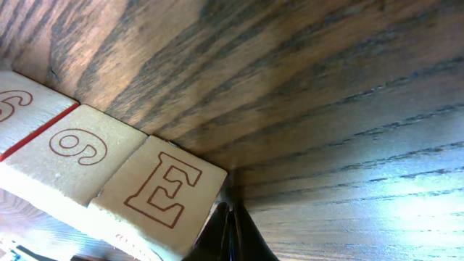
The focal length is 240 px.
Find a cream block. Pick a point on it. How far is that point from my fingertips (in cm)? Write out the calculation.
Where the fingertips would meet: at (229, 215), depth ≈ 9.5 cm
Cream block: at (152, 204), depth ≈ 6.6 cm
Forward = object depth - fingertip depth = 6.6 - 9.5 = -2.9 cm
Right of the fingertips ≈ -2.2 cm
Down from the fingertips ≈ -1.4 cm
Total distance = √(forward² + right² + down²) = √((-2.9)² + (-2.2)² + (-1.4)²) = 3.9 cm
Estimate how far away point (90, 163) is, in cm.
6.9
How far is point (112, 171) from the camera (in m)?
0.070
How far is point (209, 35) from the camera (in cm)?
5.2
